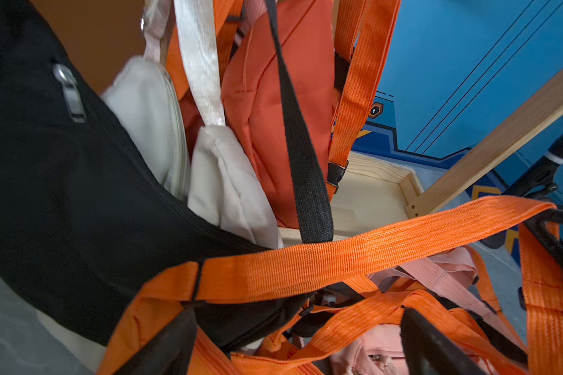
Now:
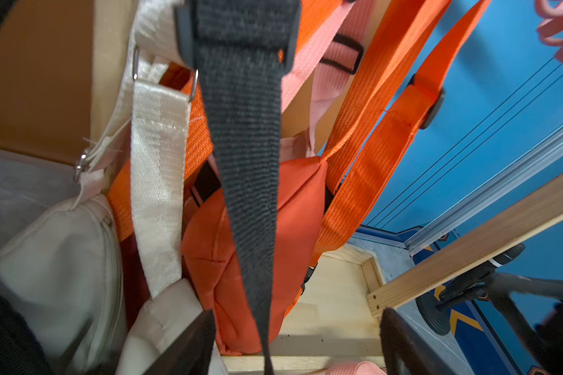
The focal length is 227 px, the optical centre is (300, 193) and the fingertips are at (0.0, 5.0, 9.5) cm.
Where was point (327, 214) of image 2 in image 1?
[346, 85]
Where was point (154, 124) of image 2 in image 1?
out of view
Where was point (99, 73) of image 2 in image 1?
out of view
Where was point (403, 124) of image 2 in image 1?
out of view
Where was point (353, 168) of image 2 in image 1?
[363, 22]
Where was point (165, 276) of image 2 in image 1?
[213, 114]
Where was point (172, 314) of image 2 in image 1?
[221, 137]
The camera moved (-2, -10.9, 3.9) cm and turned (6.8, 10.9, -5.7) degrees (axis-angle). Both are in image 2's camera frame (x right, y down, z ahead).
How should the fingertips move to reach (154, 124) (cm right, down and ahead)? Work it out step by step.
Same point in image 1: out of view, so can't triangulate
Estimated depth ≈ 13.7 cm
Right of the camera ≈ -8.8 cm
Down from the camera ≈ -3.9 cm
From the fingertips = (right, down, depth) − fingertips = (-8.8, -3.9, 13.7) − (0.0, 5.0, 9.5) = (-8.8, -8.9, 4.2) cm
Would closing now pinch that exact spot? no
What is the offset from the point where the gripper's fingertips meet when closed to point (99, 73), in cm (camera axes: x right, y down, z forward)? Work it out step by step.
Same point in image 1: out of view, so can't triangulate
Estimated depth ≈ 13.5 cm
Right of the camera ≈ -12.0 cm
Down from the camera ≈ -6.7 cm
From the fingertips = (right, down, depth) − fingertips = (-12.0, -6.7, 13.5) − (0.0, 5.0, 9.5) = (-12.0, -11.7, 4.0) cm
Would closing now pinch that exact spot? no
